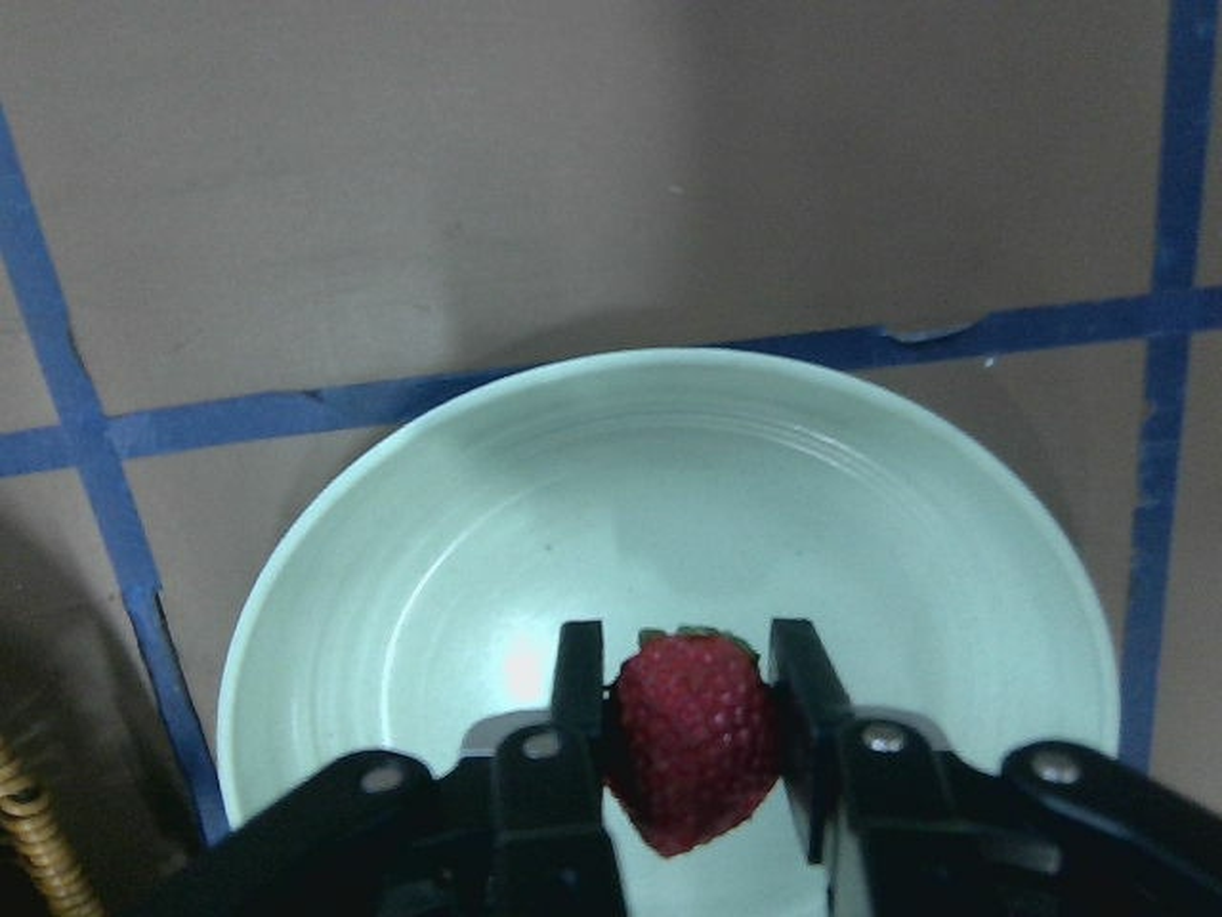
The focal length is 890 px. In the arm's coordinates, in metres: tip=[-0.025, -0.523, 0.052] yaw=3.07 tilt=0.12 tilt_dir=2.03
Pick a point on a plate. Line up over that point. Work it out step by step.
Plate: pixel (669, 488)
Going straight down, the gripper lands at: (690, 672)
Offset right in the image ≈ 0.001 m
Offset up in the image ≈ 0.019 m
Image right, in the arm's axes = (cos(yaw), sin(yaw)) = (cos(3.07), sin(3.07)) = (-0.997, 0.072)
Image up, in the arm's axes = (-sin(yaw), cos(yaw)) = (-0.072, -0.997)
Move = offset right × image right + offset up × image up = 0.001 × (-0.997, 0.072) + 0.019 × (-0.072, -0.997) = (-0.002, -0.019) m
Goal = tip + move = (-0.025, -0.523) + (-0.002, -0.019) = (-0.027, -0.542) m
Distance to move = √((-0.002)² + (-0.019)²) = 0.019 m
Lined up before moving (within 0.02 m)? 0.019 < 0.02, so yes
